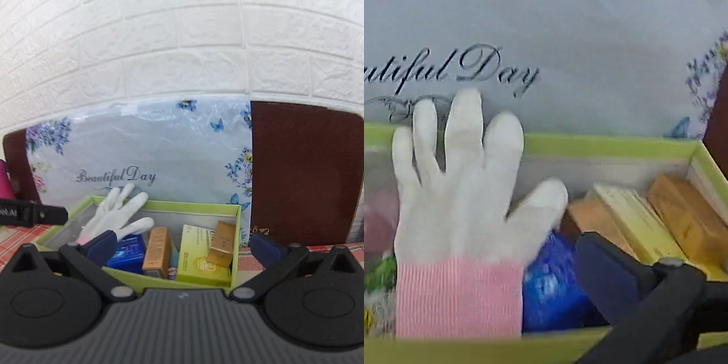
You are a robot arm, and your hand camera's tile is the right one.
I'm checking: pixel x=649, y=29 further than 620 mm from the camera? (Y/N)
N.
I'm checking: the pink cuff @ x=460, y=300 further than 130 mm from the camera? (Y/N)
Y.
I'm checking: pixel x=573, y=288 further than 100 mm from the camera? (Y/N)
Y.
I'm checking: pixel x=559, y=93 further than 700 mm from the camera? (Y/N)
N.
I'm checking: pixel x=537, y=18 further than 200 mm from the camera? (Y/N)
Y.
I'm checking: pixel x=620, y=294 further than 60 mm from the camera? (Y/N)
Y.
